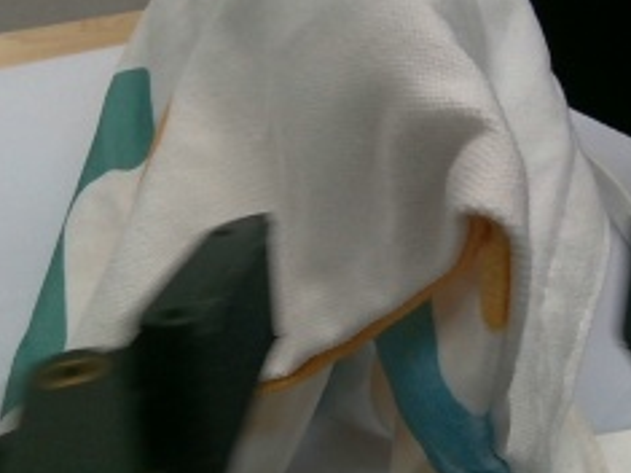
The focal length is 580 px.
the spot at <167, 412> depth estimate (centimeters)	7.5
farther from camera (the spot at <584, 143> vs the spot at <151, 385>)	spot at <584, 143>
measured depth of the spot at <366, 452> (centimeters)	20.7
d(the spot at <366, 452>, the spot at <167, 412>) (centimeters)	14.8
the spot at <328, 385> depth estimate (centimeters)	22.8
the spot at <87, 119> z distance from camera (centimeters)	36.3
